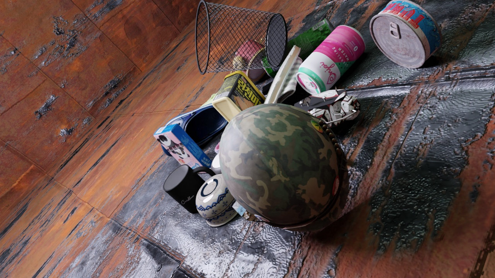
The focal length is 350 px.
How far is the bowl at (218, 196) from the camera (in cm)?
75.3
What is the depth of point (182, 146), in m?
0.902
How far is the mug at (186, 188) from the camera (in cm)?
82.2
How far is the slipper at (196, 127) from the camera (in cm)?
105.5
